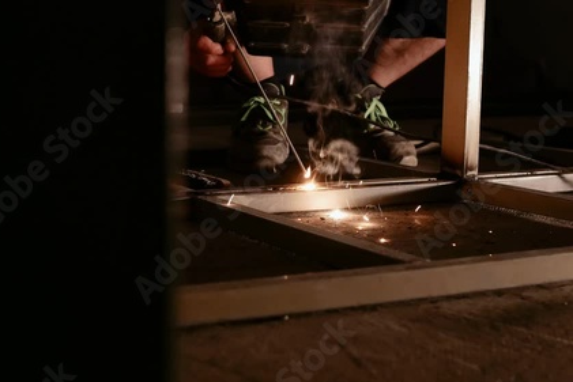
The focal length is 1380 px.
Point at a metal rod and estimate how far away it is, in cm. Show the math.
Position in the image: (260, 87)
Opposite edges: (217, 4), (305, 171)
Size in the image = √((305 - 217)² + (171 - 4)²) = 189 px
Actual size ≈ 28.6 cm
Depth = focal length · actual size / size in the image = 1380 · 28.6 / 189 = 208.8 cm
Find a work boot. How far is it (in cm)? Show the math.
Position in the image: (260, 132)
Opposite edges: (248, 171), (275, 83)
Size in the image = √((275 - 248)² + (171 - 83)²) = 92 px
Actual size ≈ 16.4 cm
Depth = focal length · actual size / size in the image = 1380 · 16.4 / 92 = 246.0 cm
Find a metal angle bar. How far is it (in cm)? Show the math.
Position in the image: (347, 196)
Opposite edges: (219, 199), (456, 188)
Size in the image = √((456 - 219)² + (199 - 188)²) = 237 px
Actual size ≈ 35.2 cm
Depth = focal length · actual size / size in the image = 1380 · 35.2 / 237 = 205.0 cm
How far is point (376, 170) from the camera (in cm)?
236.1
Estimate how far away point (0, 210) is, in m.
1.15
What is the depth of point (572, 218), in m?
1.91
